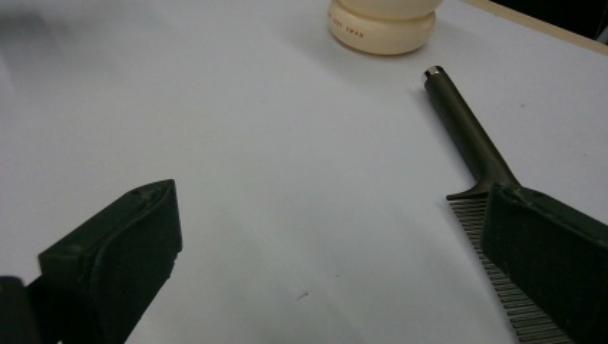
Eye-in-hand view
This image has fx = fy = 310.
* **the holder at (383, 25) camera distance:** 26 cm
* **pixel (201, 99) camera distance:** 24 cm
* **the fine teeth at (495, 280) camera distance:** 15 cm
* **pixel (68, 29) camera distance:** 30 cm
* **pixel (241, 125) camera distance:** 22 cm
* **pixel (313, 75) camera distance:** 26 cm
